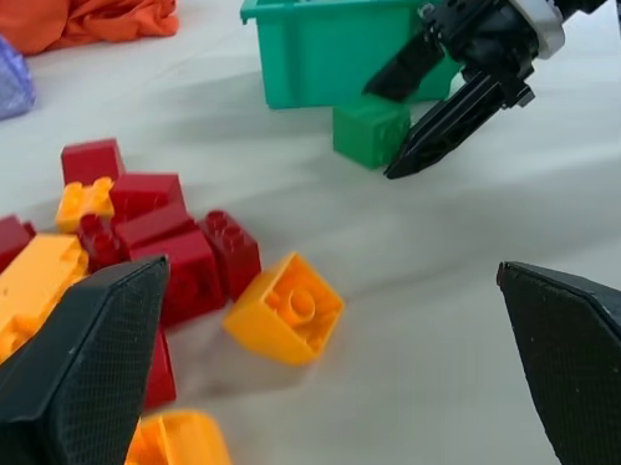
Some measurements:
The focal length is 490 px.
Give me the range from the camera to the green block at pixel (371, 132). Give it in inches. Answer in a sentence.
The green block at pixel (371, 132) sits 12.2 in from the camera.
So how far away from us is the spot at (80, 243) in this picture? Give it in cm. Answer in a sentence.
The estimated depth of the spot at (80, 243) from the camera is 22.5 cm.
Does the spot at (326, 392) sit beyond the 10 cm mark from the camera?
Yes.
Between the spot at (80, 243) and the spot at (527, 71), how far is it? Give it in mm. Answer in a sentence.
A straight line from the spot at (527, 71) to the spot at (80, 243) would be 253 mm long.
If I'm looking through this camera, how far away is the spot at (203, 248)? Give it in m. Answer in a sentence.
The spot at (203, 248) has a depth from the camera of 0.219 m.
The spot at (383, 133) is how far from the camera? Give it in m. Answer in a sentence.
The spot at (383, 133) appears at a camera distance of 0.312 m.
